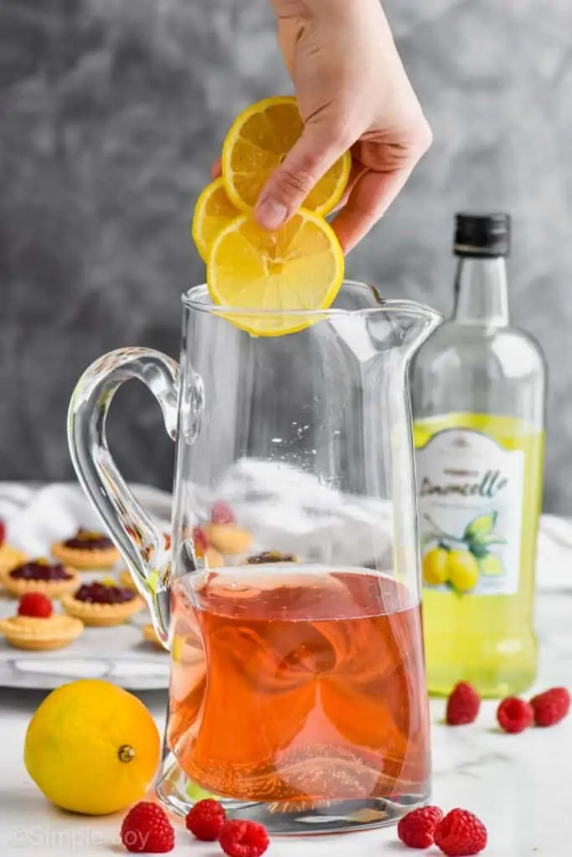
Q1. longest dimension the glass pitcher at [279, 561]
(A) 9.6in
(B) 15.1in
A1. (A) 9.6in

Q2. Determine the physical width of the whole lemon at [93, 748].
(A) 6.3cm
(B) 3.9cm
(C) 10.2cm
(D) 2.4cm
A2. (A) 6.3cm

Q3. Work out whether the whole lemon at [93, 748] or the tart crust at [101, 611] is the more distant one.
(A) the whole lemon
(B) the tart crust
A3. (B) the tart crust

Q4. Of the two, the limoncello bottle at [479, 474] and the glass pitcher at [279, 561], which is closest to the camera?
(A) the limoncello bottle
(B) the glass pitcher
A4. (B) the glass pitcher

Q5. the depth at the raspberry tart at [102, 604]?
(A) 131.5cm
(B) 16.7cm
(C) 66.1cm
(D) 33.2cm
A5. (A) 131.5cm

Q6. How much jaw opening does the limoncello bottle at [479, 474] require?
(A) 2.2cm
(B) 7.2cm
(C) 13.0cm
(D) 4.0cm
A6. (B) 7.2cm

